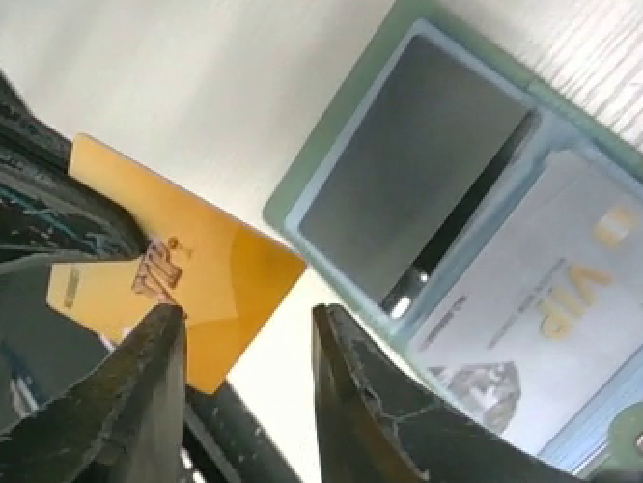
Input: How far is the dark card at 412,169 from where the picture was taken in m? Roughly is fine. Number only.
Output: 0.29
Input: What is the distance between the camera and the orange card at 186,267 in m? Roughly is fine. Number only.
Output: 0.18
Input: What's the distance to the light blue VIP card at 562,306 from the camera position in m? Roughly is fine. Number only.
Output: 0.26
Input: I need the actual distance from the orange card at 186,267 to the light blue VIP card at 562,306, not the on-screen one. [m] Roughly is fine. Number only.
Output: 0.13
